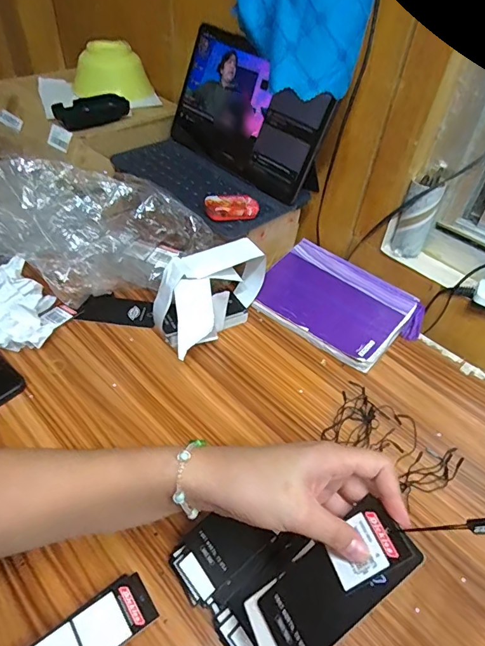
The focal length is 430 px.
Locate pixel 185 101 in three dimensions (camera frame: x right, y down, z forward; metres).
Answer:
(-0.092, -0.354, 0.686)

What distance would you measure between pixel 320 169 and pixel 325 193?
0.051m

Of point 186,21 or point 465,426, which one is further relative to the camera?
point 186,21

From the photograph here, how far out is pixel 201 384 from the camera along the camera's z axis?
511 millimetres

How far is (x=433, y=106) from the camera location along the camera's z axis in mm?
478

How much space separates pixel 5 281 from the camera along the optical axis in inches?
21.06

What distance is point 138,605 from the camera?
32.6cm

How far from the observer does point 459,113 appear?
50.3 centimetres

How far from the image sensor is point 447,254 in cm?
62.7

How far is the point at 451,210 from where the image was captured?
572mm

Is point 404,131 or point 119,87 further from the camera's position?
point 119,87

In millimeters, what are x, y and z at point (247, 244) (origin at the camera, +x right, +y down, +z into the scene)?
(7, -101, 549)

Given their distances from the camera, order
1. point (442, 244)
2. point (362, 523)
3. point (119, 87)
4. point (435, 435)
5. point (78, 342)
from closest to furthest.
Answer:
point (362, 523) < point (435, 435) < point (78, 342) < point (442, 244) < point (119, 87)

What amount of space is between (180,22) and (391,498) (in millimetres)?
756

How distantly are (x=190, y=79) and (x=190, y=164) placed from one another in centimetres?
15.0

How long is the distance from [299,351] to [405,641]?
30.9cm

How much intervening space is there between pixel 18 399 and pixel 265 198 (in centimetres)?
40.1

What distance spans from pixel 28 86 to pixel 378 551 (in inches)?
33.06

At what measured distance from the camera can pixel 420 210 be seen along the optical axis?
55.4 centimetres

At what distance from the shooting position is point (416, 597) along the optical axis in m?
0.361

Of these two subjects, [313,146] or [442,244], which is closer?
[313,146]

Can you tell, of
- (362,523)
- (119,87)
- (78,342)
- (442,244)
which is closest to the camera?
(362,523)

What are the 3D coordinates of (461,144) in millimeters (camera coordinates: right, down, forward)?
(269, -219, 523)
